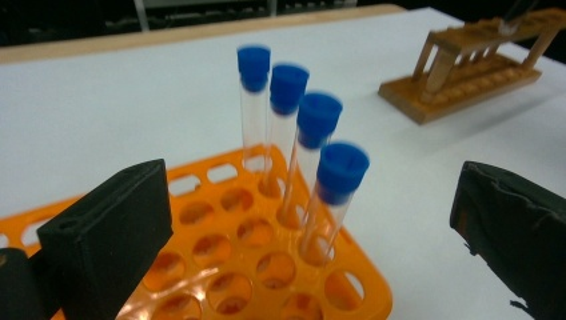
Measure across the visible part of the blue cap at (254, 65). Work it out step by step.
Physical span: about 2.2 cm
Edges: (254, 46), (254, 91)
Span in pixels = 91 - 46 = 45 px
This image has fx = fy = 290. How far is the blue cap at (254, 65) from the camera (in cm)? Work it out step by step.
Distance = focal length * physical span / span in pixels = 290 * 2.2 / 45 = 14.2 cm
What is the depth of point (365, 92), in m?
0.35
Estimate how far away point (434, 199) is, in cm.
23.6
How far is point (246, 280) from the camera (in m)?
0.13
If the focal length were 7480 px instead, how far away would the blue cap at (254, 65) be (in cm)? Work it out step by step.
Distance = focal length * physical span / span in pixels = 7480 * 2.2 / 45 = 365.7 cm
